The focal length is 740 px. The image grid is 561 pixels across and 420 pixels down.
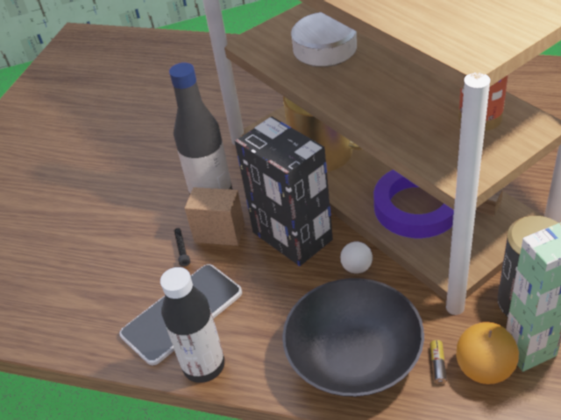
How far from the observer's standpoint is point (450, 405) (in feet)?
2.61

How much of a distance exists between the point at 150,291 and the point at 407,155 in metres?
0.38

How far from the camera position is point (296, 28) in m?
0.97

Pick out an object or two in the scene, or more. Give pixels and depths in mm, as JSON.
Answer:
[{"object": "box", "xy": [544, 292], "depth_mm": 716}, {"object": "ball", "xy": [356, 257], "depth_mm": 912}, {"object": "bottle", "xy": [197, 134], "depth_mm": 932}, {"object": "bolt", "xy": [181, 248], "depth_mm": 986}]

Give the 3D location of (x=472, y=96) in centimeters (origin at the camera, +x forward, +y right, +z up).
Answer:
(65.1, 17.0, 10.1)

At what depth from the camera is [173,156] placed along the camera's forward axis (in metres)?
1.14

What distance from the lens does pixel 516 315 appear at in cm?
77.8

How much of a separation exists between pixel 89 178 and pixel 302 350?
47.0 cm

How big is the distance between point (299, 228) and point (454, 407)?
27.9 centimetres

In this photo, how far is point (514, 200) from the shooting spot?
974mm

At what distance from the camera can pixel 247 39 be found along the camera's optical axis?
1029 millimetres

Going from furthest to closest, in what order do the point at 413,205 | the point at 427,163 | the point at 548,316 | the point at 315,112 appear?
the point at 413,205 → the point at 315,112 → the point at 427,163 → the point at 548,316

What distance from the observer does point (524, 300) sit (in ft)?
2.46

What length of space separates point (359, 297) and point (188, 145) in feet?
0.95

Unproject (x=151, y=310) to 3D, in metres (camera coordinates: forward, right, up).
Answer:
(0.924, -0.161, -0.125)

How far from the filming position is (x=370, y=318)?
34.54 inches

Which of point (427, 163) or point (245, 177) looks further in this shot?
point (245, 177)

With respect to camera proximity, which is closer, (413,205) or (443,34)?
(443,34)
